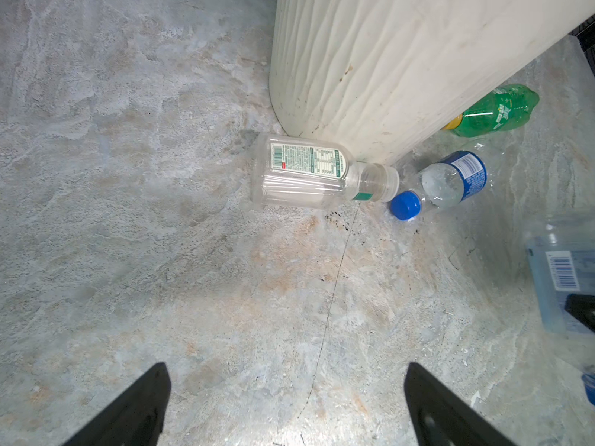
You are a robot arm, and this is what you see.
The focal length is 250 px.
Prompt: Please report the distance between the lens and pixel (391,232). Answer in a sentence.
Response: From the lens, pixel (391,232) is about 32.1 cm away.

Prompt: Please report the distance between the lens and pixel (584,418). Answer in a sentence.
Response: From the lens, pixel (584,418) is about 31.8 cm away.

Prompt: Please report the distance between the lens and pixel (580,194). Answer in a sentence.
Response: From the lens, pixel (580,194) is about 44.3 cm away.

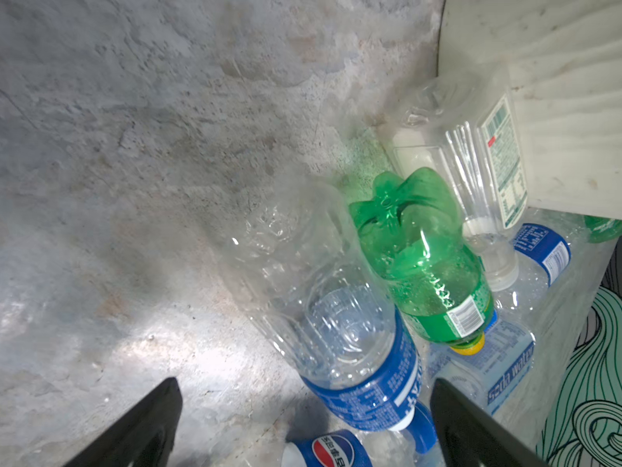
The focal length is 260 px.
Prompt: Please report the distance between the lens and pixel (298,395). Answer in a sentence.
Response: From the lens, pixel (298,395) is about 17.9 cm away.

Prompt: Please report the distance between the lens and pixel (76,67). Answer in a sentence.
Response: From the lens, pixel (76,67) is about 9.6 cm away.

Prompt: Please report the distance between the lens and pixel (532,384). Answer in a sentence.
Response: From the lens, pixel (532,384) is about 45.6 cm away.

